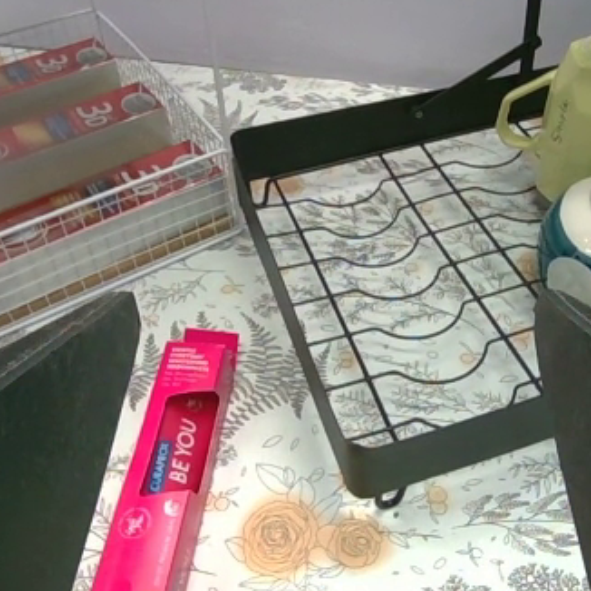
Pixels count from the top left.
1. how far is the black dish rack at (394, 216) in front of gripper along the direction its pointing
Report lengths in mm.
275 millimeters
2. How far should the hand move laterally to line up with the black dish rack at (394, 216) (mm)?
right: 42 millimeters
3. What is the lateral distance, with direction, from the gripper tips to the pink box at (144, 570) (mm)?
left: 90 millimeters
